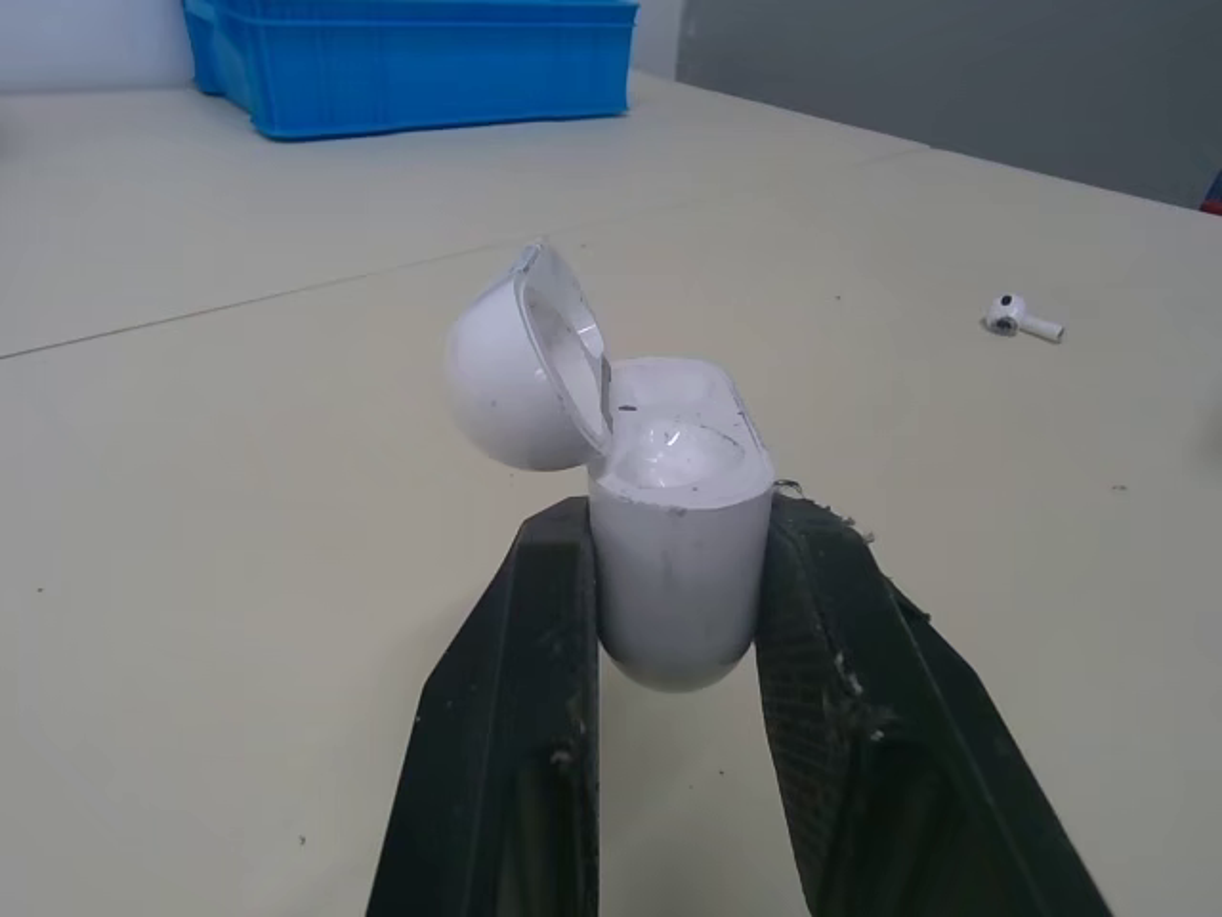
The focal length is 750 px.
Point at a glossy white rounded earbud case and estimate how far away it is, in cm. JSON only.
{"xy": [659, 428], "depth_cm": 8.2}
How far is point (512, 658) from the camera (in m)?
0.065
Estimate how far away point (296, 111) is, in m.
0.471
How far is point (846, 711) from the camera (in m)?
0.061
